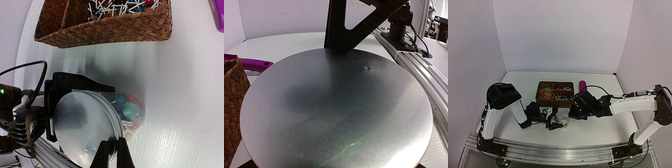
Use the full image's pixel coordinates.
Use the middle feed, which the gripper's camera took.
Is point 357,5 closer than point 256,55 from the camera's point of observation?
No

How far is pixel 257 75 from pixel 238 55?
23.5 centimetres

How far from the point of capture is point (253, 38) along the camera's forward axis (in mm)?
583

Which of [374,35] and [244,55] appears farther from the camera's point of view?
[374,35]

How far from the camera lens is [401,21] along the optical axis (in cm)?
31.6

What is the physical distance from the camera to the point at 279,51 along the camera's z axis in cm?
34.6

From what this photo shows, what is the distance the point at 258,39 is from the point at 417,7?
872 mm

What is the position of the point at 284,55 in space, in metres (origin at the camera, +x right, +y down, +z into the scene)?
(-0.135, -0.077, 0.316)

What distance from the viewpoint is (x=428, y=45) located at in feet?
1.38

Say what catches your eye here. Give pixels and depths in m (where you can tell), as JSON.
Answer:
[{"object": "aluminium rail", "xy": [420, 66], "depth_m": 0.240}, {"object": "basket", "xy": [233, 105], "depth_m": 0.106}, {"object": "lid", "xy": [336, 112]}]

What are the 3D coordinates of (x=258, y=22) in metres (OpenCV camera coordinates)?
(-0.420, -0.341, 0.525)

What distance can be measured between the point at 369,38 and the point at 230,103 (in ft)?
1.58

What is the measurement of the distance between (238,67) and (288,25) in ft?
1.72

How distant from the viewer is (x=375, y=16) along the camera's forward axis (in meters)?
0.06

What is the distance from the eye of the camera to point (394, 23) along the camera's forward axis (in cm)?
34.1

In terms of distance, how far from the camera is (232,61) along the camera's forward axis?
12.7cm

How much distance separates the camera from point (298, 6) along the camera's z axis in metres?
0.49

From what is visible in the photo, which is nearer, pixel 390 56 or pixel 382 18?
pixel 382 18
